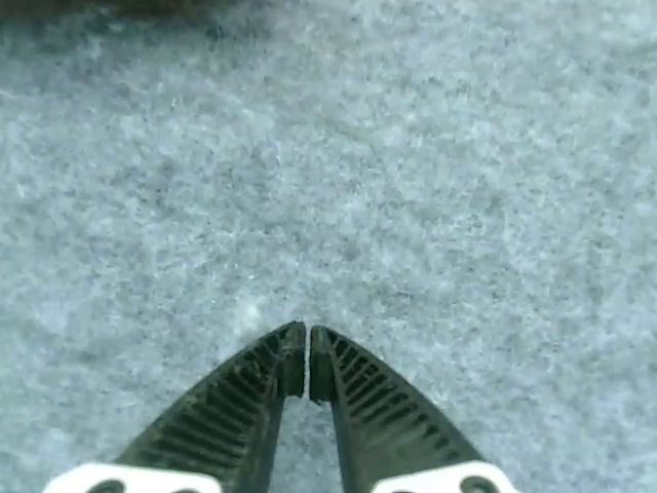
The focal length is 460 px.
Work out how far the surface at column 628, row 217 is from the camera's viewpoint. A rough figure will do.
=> I'd say 145 mm.
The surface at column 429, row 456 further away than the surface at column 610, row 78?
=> No.
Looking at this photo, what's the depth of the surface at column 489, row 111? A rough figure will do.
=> The camera is 149 mm from the surface at column 489, row 111.
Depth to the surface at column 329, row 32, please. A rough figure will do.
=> Around 152 mm.
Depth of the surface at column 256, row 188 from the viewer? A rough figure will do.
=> The depth is 143 mm.
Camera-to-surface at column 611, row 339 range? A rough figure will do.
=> It's about 139 mm away.
